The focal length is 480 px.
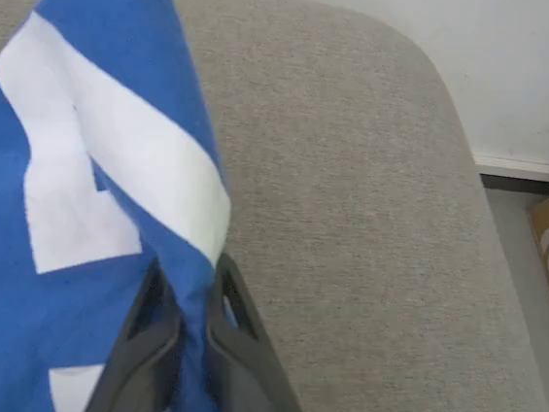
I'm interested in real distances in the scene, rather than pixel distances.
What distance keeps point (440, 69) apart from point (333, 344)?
42.7 cm

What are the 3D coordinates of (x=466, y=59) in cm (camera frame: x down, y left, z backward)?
(-15.8, -20.4, -55.2)

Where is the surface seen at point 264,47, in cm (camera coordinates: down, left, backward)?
(-9.9, 0.7, -29.9)

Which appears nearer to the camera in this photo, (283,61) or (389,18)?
(283,61)

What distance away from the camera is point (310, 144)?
273mm

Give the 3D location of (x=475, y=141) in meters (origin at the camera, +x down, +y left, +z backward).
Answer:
(-0.089, -0.272, -0.707)

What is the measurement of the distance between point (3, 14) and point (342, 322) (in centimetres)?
23.7

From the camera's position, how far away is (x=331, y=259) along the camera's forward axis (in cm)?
24.4

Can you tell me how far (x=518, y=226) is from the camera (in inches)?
31.97

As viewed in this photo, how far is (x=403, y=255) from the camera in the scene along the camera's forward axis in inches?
10.52

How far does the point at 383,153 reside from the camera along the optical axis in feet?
0.972

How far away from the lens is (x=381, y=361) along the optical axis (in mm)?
233

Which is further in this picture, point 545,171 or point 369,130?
point 545,171

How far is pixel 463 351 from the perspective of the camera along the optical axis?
0.853ft

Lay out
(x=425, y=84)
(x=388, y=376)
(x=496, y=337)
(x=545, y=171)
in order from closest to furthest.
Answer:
(x=388, y=376)
(x=496, y=337)
(x=425, y=84)
(x=545, y=171)

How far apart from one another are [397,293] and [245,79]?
0.468ft

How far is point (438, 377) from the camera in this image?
0.246 m

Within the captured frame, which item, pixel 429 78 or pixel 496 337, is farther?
pixel 429 78

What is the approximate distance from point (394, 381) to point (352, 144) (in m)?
0.130

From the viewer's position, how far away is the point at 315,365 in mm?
217

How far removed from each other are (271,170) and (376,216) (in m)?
0.063

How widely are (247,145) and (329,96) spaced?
75mm

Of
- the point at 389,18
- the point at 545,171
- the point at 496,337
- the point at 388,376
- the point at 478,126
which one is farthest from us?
the point at 545,171
